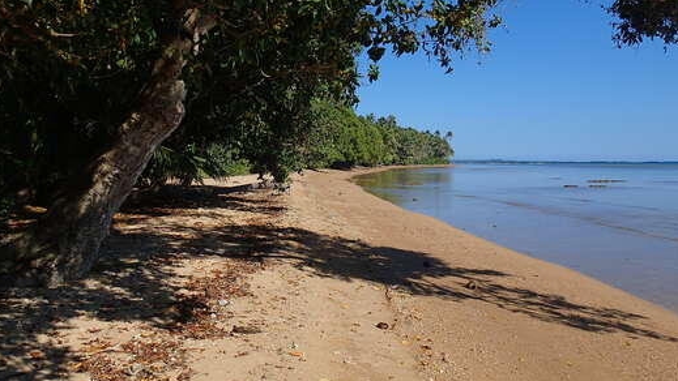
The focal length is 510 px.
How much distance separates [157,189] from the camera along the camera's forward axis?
16013 millimetres

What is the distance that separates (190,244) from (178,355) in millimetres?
5062

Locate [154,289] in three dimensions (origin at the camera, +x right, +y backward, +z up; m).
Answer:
(-2.25, -6.33, -1.20)

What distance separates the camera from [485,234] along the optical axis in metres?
18.7

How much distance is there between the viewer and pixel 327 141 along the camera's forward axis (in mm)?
40677

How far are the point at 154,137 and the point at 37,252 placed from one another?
1839 millimetres

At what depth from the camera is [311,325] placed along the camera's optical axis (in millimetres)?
5842

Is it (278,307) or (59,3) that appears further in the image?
(278,307)

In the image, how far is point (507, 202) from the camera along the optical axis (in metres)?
33.5

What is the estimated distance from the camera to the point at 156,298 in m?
6.01

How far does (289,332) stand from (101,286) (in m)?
2.35

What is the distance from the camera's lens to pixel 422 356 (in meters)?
5.42

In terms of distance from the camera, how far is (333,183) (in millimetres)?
45955

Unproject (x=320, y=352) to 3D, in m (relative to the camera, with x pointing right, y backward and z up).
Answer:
(-0.18, -5.07, -1.60)

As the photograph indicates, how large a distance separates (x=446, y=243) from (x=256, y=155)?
8.09 metres

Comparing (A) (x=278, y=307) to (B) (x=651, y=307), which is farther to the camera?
(B) (x=651, y=307)

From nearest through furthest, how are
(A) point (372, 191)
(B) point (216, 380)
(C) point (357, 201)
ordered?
(B) point (216, 380) < (C) point (357, 201) < (A) point (372, 191)

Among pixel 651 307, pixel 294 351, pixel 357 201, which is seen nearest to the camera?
pixel 294 351

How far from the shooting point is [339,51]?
8410 mm

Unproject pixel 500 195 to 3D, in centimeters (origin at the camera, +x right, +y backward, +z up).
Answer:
(1330, -4180, -37)

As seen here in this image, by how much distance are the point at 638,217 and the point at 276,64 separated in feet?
76.9

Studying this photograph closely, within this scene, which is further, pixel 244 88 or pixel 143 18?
pixel 244 88

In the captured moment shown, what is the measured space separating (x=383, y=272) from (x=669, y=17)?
249 inches
